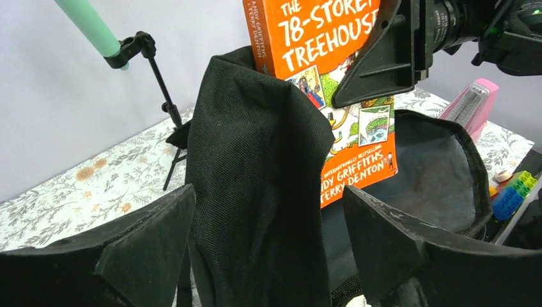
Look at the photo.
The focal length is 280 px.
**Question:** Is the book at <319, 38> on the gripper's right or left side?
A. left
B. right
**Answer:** B

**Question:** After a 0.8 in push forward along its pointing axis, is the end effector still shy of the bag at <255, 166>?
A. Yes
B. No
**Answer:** A

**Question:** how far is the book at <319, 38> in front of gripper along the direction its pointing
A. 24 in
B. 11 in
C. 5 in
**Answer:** C

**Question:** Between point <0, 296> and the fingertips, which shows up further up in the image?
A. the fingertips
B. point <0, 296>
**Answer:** A

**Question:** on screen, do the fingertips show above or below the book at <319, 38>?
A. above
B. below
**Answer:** B

